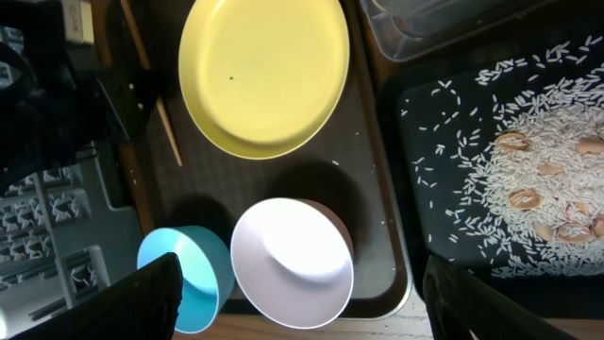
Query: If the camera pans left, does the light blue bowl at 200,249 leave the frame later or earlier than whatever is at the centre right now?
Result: later
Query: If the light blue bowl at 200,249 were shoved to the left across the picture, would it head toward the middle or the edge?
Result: the edge
